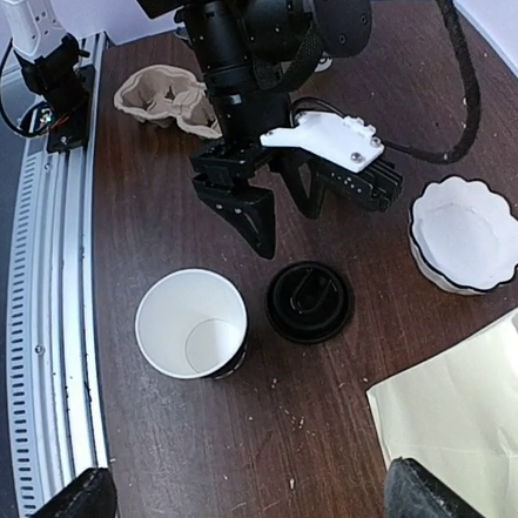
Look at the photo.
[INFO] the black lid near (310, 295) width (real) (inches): 3.4
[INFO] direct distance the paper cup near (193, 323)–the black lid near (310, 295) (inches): 4.8
